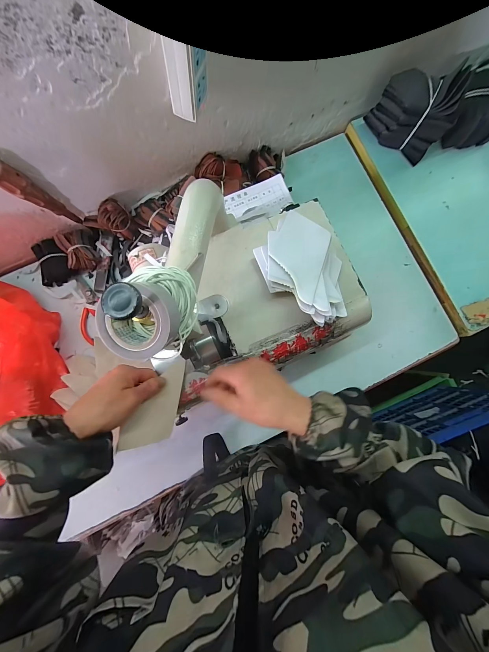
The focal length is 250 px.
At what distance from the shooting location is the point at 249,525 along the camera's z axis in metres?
0.281

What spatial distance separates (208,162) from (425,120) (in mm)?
429

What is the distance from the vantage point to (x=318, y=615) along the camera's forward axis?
0.571 feet

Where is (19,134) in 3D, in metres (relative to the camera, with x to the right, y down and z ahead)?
(-0.285, -0.242, 0.318)

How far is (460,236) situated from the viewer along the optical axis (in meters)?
0.554

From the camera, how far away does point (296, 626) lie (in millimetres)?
171

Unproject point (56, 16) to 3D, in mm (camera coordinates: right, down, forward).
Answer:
(-182, -301, 244)

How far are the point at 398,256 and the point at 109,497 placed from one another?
77.5cm

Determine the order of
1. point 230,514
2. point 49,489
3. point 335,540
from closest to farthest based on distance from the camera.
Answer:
point 335,540, point 49,489, point 230,514

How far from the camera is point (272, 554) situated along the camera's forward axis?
243 mm

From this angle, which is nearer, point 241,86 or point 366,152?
point 241,86

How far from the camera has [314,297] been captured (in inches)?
13.40

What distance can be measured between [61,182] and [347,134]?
606 millimetres

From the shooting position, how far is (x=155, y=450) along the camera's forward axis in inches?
19.99

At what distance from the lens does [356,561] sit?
191mm

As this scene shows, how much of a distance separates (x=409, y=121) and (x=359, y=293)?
398mm

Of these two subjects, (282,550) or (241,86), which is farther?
(241,86)

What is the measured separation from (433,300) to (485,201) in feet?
0.835

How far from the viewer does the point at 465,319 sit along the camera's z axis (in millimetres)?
528

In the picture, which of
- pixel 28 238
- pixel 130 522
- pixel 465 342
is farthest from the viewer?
pixel 465 342

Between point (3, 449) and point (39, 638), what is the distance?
172mm

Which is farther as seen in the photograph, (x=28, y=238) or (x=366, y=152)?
(x=366, y=152)

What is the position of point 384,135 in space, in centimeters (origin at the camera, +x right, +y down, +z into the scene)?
(30.2, -41.1, 54.1)
